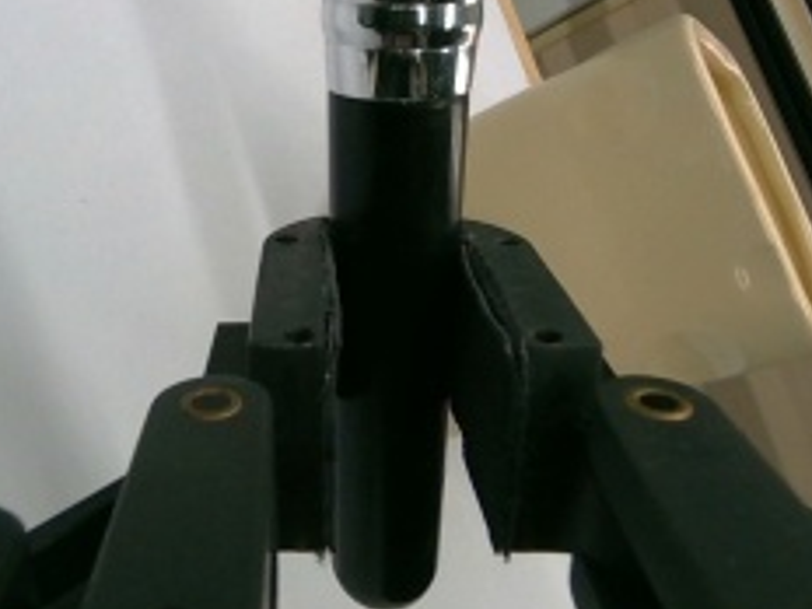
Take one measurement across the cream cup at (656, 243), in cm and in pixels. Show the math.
True span ≈ 7.8 cm
Endpoints: (570, 71), (722, 375)
Apparent span = sqrt((722 - 570)^2 + (375 - 71)^2) = 340 px
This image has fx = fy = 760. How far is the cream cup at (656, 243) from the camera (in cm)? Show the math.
Distance from the camera = focal length * true span / apparent span = 760 * 7.8 / 340 = 17.4 cm
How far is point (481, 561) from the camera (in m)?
0.232
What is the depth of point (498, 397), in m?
0.077
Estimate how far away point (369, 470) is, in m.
0.096
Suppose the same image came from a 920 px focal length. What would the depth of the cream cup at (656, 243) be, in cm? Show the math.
Distance from the camera = focal length * true span / apparent span = 920 * 7.8 / 340 = 21.1 cm
